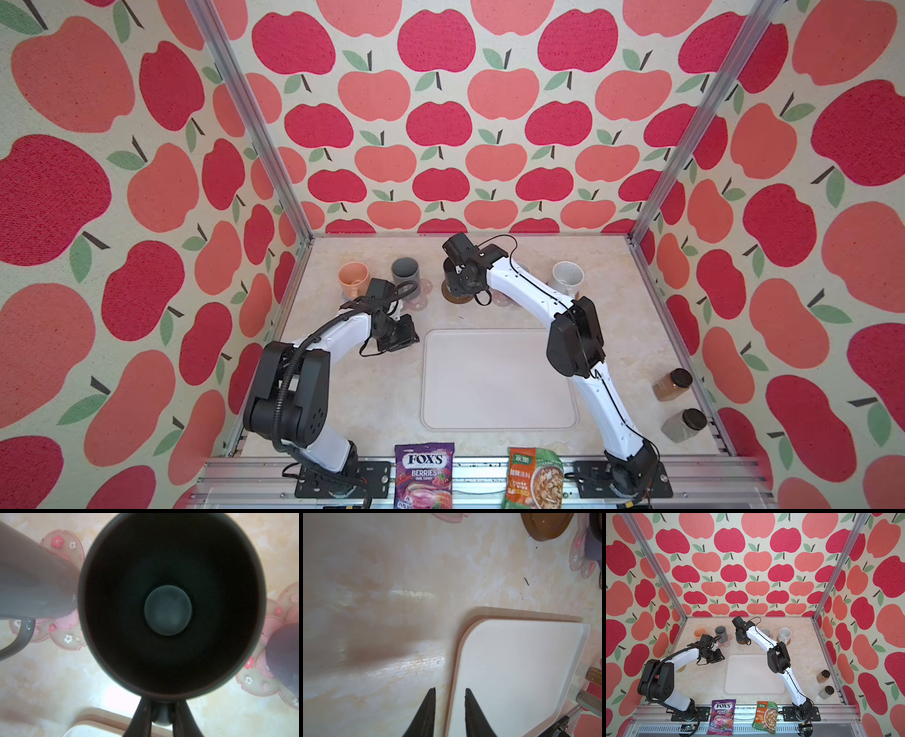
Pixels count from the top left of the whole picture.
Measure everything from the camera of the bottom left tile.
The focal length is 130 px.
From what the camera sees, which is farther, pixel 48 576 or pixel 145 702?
pixel 48 576

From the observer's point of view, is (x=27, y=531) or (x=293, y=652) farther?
(x=27, y=531)

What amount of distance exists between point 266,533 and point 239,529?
0.160 m

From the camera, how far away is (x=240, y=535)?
0.188 feet

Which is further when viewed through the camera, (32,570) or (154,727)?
(154,727)

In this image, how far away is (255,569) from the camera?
0.189ft

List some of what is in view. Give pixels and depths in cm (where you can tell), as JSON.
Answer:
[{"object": "black ceramic mug", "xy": [171, 609]}, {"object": "pink flower-shaped mat", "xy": [67, 621], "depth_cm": 18.7}]

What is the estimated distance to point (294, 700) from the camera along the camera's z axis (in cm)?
15.2

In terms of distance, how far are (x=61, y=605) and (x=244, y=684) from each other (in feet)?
0.822

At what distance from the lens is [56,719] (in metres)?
0.193

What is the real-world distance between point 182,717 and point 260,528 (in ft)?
0.744

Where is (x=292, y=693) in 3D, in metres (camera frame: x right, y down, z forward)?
(0.189, 0.085, 0.152)

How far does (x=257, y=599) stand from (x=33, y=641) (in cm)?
25.8

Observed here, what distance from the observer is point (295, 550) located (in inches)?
5.74

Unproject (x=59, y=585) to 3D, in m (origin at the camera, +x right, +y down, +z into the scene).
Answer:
(-0.096, -0.040, 0.143)

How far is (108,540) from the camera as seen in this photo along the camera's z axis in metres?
0.071

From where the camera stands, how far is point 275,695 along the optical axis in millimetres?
155

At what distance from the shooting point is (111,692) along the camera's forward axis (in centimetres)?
18.2
